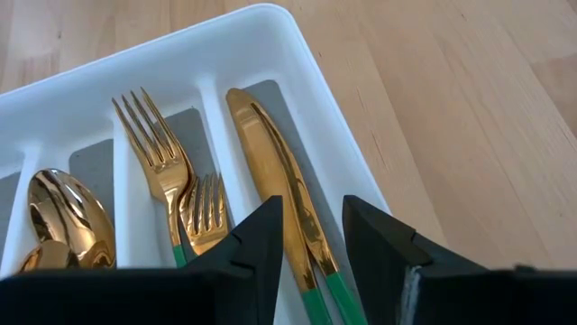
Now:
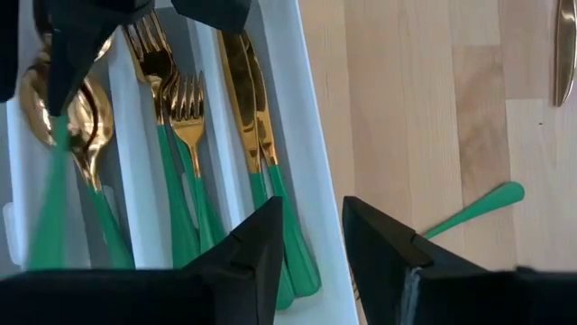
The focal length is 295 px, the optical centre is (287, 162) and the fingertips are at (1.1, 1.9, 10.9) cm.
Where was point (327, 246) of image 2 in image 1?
out of view
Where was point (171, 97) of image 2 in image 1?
[188, 207]
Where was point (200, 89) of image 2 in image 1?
[221, 189]
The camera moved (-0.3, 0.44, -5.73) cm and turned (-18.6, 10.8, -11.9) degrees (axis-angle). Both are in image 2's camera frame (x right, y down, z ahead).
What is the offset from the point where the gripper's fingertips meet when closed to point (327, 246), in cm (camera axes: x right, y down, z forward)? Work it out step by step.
Match in image 1: out of view, so can't triangulate
Depth ≈ 20.1 cm
Right of the camera = (x - centre x) · depth / focal length = (327 - 287) · 20.1 / 295 = 2.7 cm
Down from the camera = (y - centre y) · depth / focal length = (246 - 162) · 20.1 / 295 = 5.7 cm
From the fingertips = (right, down, depth) - fingertips = (2.7, 5.7, 20.1) - (1.1, 1.9, 10.9) = (1.6, 3.8, 9.2) cm
Would the fingertips close on that exact spot? no
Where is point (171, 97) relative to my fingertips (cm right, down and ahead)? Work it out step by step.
Match in image 1: (188, 207)
Lens distortion: small
Without the rotation = (188, 207) rotated by (18.6, -10.8, 11.9) degrees = (121, 80)
Parallax in x = 121 - 171 = -50 px
Pixels from centre = 121 - 287 = -166 px
Depth = (focal length · move right - pixels from centre · move ahead) / parallax = (295 · (-0.3) - (-166) · (-5.73)) / (-50) = (-88.5 - 951.18) / (-50) = -1039.68 / (-50) = 20.8 cm
Right of the camera = (x - centre x) · depth / focal length = (171 - 287) · 20.8 / 295 = -8.2 cm
Down from the camera = (y - centre y) · depth / focal length = (97 - 162) · 20.8 / 295 = -4.6 cm
From the fingertips = (right, down, depth) - fingertips = (-8.2, -4.6, 20.8) - (1.1, 1.9, 10.9) = (-9.3, -6.5, 9.9) cm
Would the fingertips close on that exact spot? no
